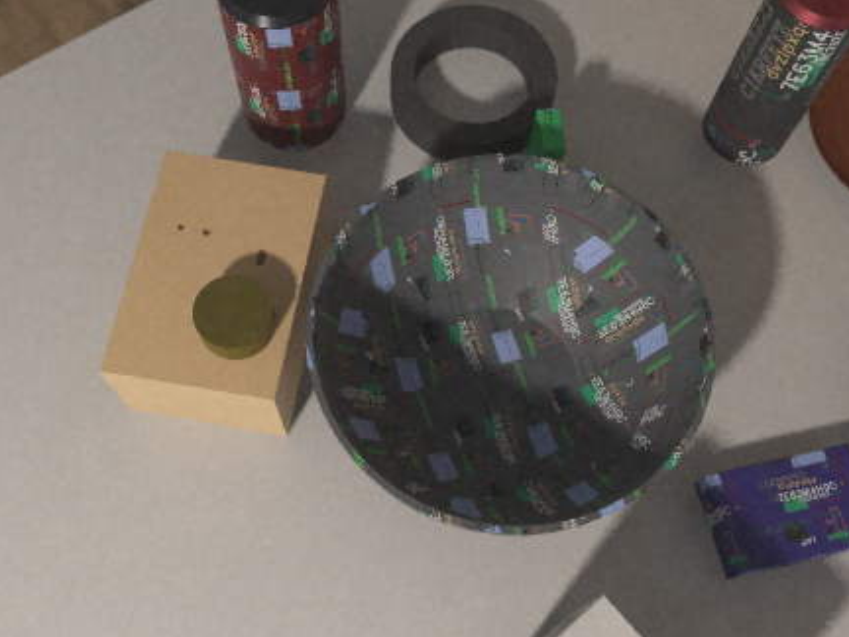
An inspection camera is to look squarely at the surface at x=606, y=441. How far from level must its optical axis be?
42°
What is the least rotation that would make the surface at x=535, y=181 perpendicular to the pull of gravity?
76°
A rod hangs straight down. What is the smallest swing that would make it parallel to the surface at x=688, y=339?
17°
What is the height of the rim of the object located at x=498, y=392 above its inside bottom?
3.2 in
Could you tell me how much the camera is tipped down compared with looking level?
67°
